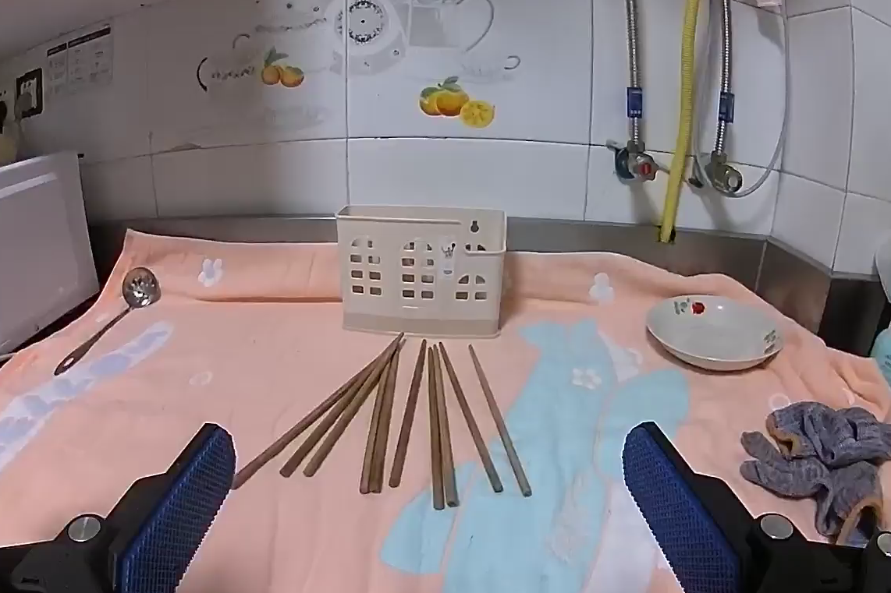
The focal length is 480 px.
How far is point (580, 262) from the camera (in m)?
0.625
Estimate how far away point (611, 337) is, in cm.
56.6
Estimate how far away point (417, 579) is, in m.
0.260
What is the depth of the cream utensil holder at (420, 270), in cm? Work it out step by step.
Actual span ~ 19.1 cm
Edges: (339, 271), (504, 273)
Span in the image = sqrt((504 - 339)**2 + (273 - 271)**2) = 165 px
Distance from the camera = focal length * actual span / span in the image = 480 * 19.1 / 165 = 55.6 cm
